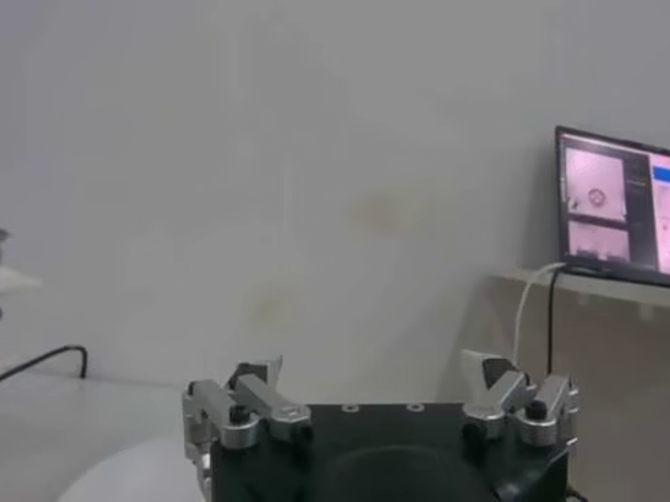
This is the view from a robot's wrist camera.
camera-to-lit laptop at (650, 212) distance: 29 inches
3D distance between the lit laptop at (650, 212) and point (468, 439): 30 inches
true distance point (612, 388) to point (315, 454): 30 inches
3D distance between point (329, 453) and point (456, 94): 28 inches
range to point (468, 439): 6 inches
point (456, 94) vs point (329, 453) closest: point (329, 453)
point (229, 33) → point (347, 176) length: 11 inches
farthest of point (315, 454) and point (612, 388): point (612, 388)
